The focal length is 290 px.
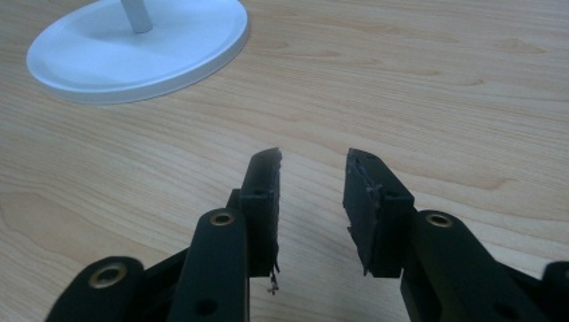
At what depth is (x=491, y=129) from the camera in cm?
19.4

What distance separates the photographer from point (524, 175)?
170 mm

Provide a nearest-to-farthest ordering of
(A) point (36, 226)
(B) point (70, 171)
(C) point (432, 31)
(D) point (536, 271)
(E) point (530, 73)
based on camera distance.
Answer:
(D) point (536, 271)
(A) point (36, 226)
(B) point (70, 171)
(E) point (530, 73)
(C) point (432, 31)

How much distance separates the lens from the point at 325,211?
161mm

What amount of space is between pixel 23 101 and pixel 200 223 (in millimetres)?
267

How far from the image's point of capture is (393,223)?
0.074 metres

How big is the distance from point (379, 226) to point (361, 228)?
0.033 feet

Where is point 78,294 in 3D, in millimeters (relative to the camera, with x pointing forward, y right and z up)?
(53, -37, -24)

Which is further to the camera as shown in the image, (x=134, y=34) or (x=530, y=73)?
(x=134, y=34)

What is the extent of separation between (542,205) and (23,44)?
1.523 ft

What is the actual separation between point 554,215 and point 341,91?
0.148 m

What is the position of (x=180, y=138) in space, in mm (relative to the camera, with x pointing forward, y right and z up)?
(203, -72, 15)

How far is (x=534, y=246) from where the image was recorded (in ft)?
0.470

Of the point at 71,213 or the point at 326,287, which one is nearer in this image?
the point at 326,287

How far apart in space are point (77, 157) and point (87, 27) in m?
0.182

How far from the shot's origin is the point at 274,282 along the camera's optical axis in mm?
137

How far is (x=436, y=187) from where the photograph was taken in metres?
0.167

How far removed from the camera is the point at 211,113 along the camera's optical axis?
0.718 feet

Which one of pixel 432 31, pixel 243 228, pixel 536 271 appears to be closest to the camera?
pixel 243 228

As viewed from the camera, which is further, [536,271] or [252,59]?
[252,59]

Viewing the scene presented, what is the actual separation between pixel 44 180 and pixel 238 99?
13.8 centimetres

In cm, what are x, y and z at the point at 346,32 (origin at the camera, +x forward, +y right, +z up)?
(28.6, 6.2, 12.6)

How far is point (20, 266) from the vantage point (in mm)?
149
